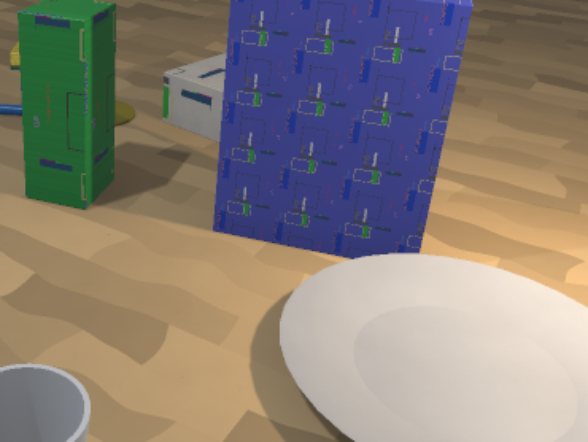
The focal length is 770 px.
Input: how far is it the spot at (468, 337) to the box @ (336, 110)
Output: About 20.9 cm.
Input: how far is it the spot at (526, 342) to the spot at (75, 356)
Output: About 34.7 cm.
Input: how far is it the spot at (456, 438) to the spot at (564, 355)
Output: About 13.9 cm.
